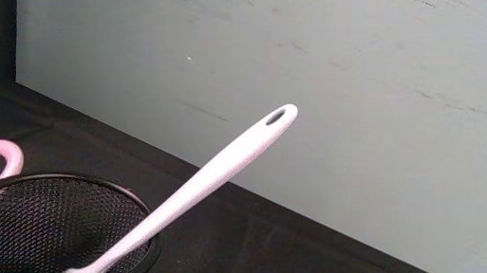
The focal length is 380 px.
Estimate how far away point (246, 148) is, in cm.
17.6
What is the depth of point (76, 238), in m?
0.227
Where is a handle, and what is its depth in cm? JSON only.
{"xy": [264, 132], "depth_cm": 17.4}
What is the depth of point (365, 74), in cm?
65.3
